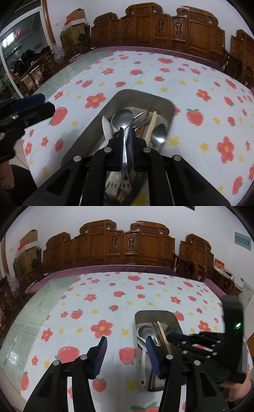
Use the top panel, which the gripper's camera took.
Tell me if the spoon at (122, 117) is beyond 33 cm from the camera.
No
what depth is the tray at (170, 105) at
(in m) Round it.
0.17 m
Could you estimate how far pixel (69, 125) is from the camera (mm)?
231 mm
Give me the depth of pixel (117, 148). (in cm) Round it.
8 cm
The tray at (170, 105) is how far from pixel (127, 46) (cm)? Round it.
127 cm
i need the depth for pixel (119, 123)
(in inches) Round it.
7 in
